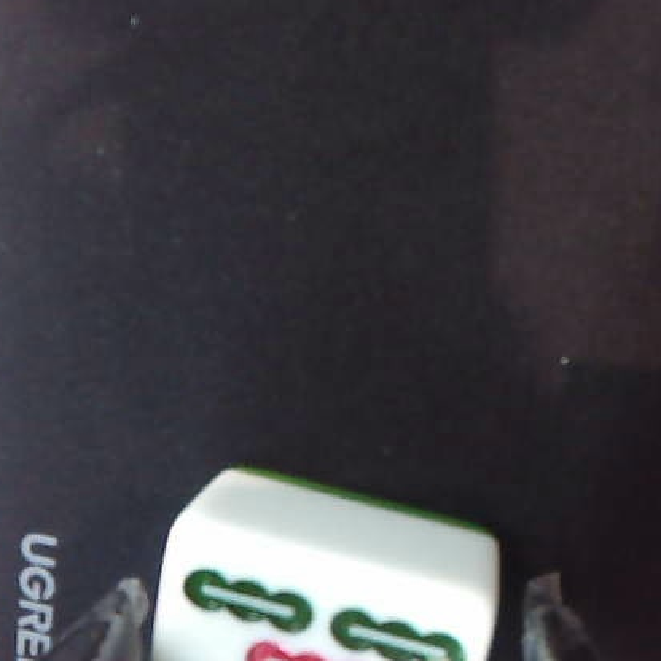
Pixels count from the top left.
Lining up the fingers on the single tile at [328, 609] means moving them 0.1 centimeters to the right and 0.4 centimeters up.
